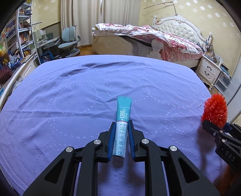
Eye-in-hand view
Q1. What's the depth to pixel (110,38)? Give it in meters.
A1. Looks like 1.095 m.

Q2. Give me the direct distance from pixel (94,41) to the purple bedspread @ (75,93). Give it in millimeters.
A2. 2017 mm or so.

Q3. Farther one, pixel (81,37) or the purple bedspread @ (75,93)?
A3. My answer is pixel (81,37).

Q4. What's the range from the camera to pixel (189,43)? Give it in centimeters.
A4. That's 108.6 cm.

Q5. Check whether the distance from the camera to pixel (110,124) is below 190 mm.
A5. yes

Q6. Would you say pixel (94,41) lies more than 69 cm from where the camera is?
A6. yes

